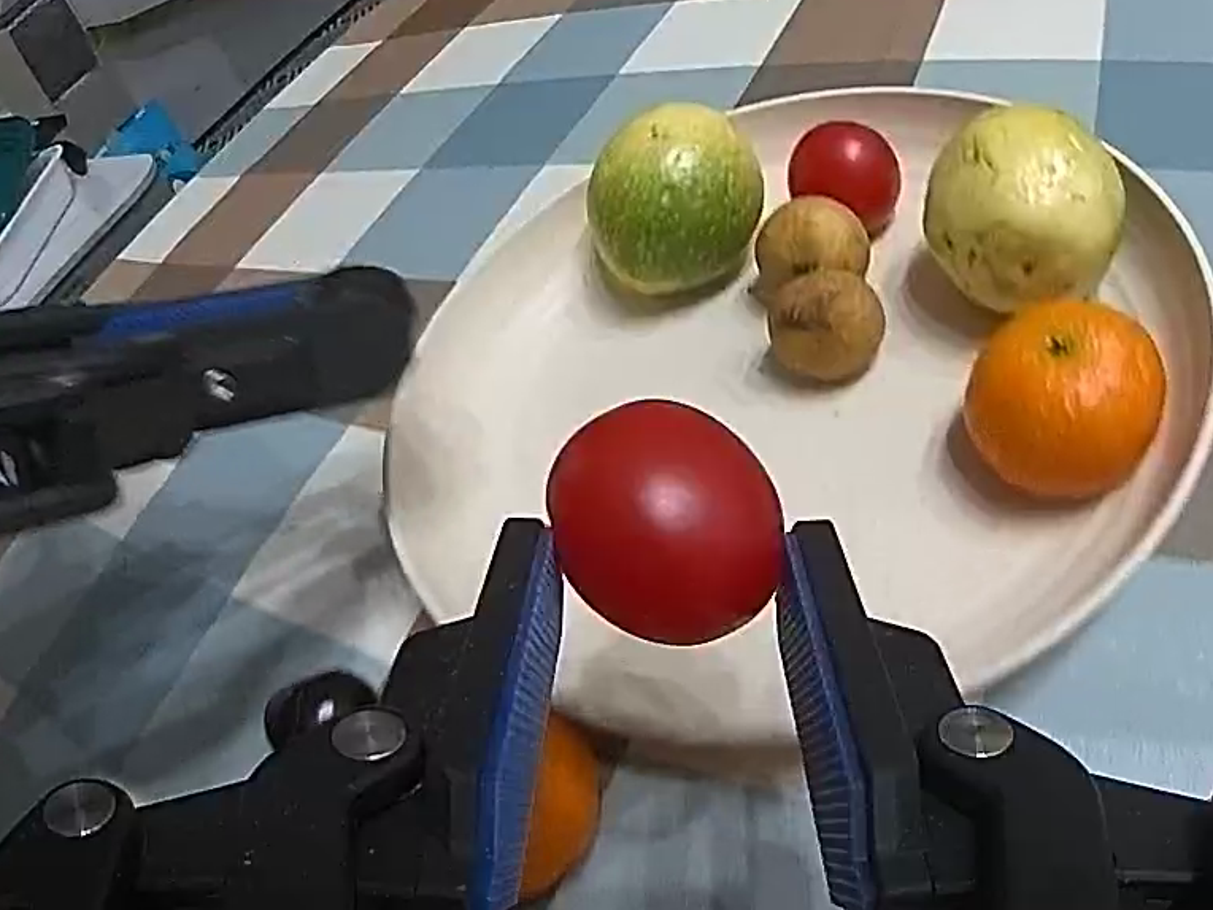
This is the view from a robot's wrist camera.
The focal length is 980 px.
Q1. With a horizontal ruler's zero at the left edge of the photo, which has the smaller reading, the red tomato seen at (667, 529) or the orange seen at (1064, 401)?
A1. the red tomato

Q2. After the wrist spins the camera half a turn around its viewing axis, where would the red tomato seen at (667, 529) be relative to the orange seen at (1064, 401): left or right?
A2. right

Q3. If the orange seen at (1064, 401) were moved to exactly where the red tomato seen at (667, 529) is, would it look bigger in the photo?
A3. yes

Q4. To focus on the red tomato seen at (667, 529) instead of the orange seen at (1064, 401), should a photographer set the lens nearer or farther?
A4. nearer

